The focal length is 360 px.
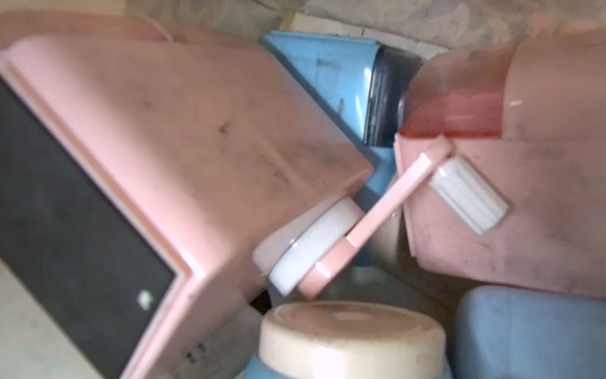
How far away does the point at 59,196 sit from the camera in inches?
3.02

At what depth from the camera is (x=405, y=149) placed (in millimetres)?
106

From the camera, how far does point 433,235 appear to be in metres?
0.108

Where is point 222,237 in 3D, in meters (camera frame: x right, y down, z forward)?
(-0.015, 0.009, 0.072)

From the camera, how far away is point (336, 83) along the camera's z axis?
12.5 cm

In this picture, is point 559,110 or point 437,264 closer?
point 559,110

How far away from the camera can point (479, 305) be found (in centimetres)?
10.0

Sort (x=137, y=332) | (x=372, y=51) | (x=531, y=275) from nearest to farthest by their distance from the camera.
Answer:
1. (x=137, y=332)
2. (x=531, y=275)
3. (x=372, y=51)

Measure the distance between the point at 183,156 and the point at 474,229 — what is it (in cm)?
7.6

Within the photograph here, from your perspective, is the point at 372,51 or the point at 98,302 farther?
the point at 372,51

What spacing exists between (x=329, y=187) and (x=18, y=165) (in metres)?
0.066

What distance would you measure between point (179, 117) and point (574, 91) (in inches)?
3.63

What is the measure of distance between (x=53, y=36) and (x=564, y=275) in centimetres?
13.4

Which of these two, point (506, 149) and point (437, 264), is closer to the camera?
point (506, 149)

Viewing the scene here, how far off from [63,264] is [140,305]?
0.019 meters

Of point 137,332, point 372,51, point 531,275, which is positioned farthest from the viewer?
point 372,51

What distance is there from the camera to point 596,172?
0.263ft

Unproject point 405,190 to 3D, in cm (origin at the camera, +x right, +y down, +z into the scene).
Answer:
(2.9, 0.0, 9.8)

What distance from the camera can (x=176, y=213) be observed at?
0.234 feet

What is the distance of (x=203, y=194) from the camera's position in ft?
0.248

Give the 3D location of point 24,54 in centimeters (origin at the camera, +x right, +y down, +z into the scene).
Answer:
(-5.1, -2.3, 7.7)

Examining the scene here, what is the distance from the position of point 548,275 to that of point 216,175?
9.5 centimetres

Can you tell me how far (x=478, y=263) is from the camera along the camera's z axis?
0.340 feet
